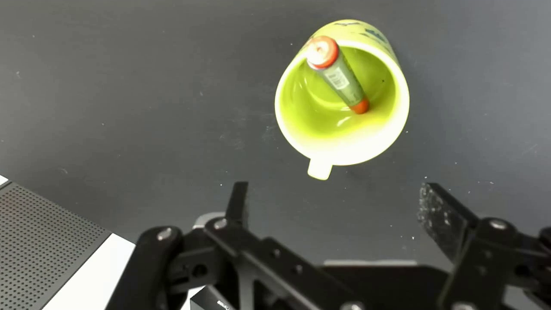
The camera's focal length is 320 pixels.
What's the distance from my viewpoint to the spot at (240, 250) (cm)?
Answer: 9.4 cm
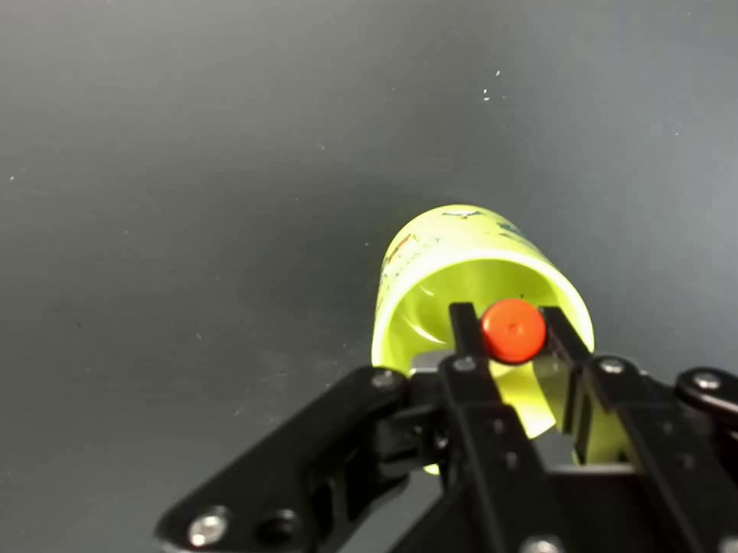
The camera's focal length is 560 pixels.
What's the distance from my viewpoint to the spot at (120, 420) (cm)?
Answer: 35.1 cm
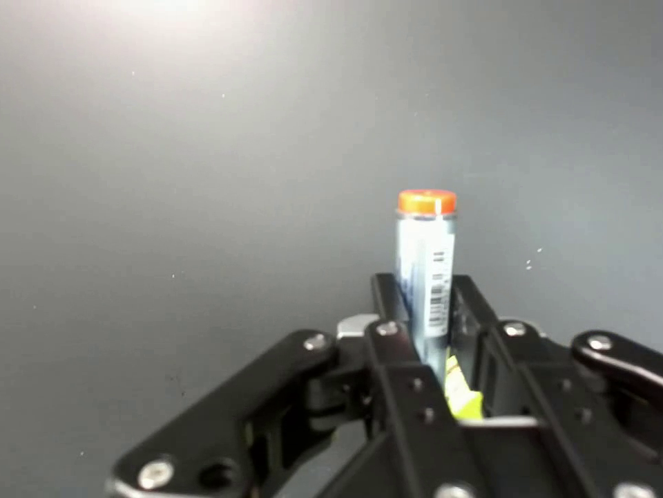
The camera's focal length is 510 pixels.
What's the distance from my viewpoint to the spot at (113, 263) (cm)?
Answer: 37.2 cm
